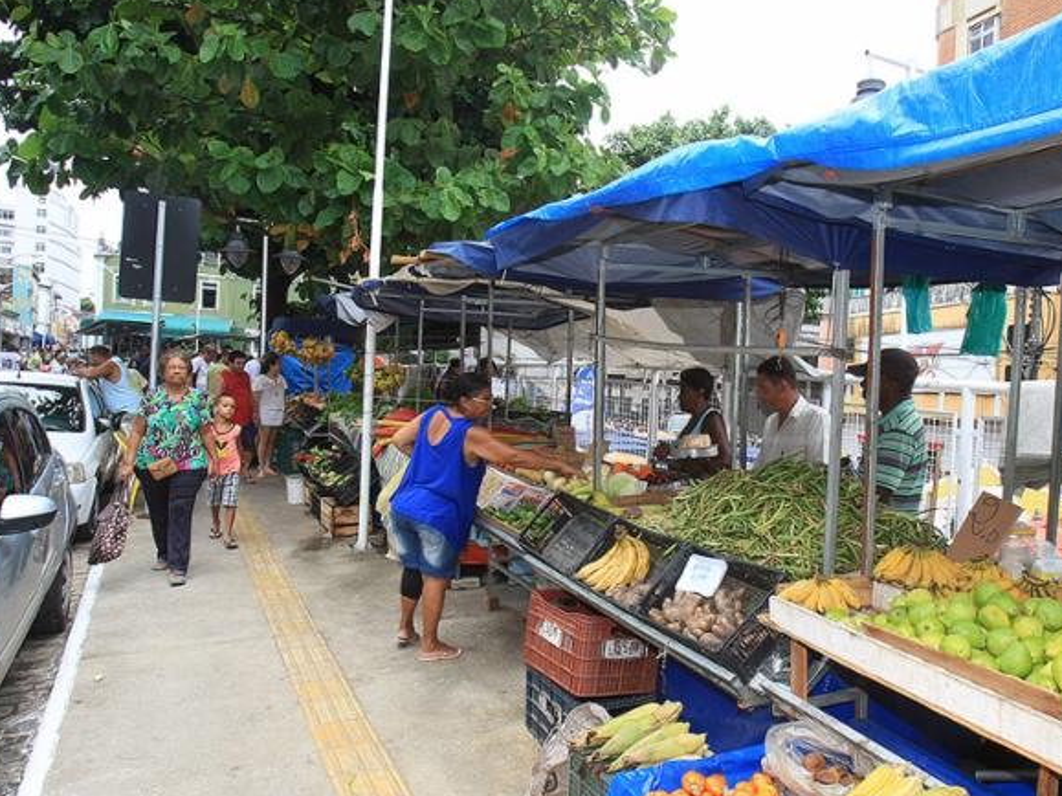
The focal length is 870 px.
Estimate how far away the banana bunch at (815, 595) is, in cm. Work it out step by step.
Opposite edges: (777, 595), (860, 595)
Real size ≈ 31.6 cm
Size in the image = 860 − 777 = 83 px
Distance = focal length × real size ÷ size in the image = 870 × 31.6 ÷ 83 = 331.2 cm
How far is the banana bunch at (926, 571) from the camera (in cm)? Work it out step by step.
Opposite edges: (872, 572), (969, 575)
Real size ≈ 38.1 cm
Size in the image = √((969 − 872)² + (575 − 572)²) = 97 px
Distance = focal length × real size ÷ size in the image = 870 × 38.1 ÷ 97 = 341.7 cm
